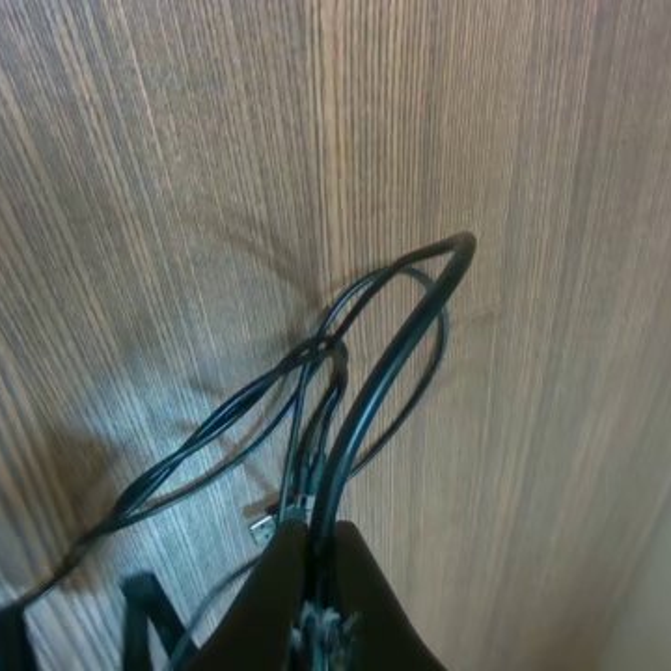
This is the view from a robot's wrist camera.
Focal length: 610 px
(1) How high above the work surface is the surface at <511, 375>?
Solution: 0 mm
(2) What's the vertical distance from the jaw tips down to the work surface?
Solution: 140 mm
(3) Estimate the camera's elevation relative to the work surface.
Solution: 192 mm
